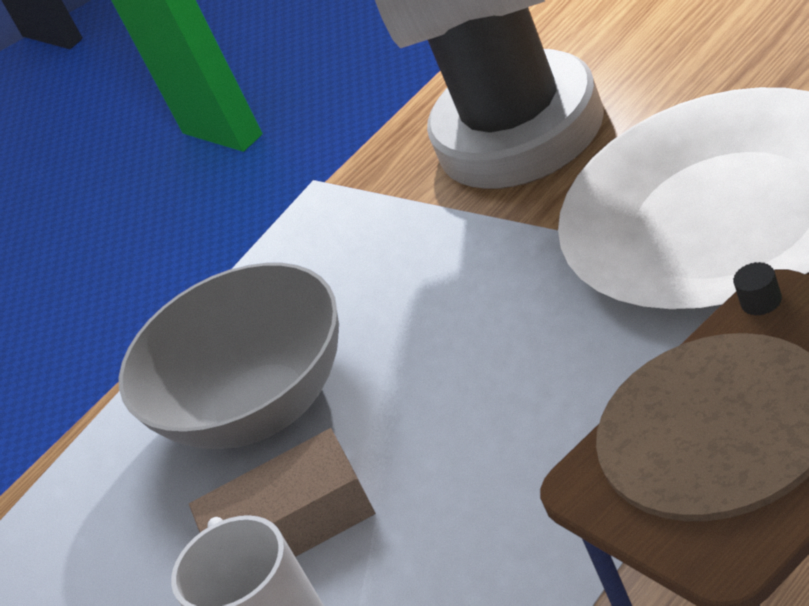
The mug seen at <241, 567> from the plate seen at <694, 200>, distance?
42 cm
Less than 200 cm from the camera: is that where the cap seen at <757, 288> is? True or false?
True
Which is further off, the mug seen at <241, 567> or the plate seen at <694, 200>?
The plate
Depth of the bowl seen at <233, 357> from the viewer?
133 cm
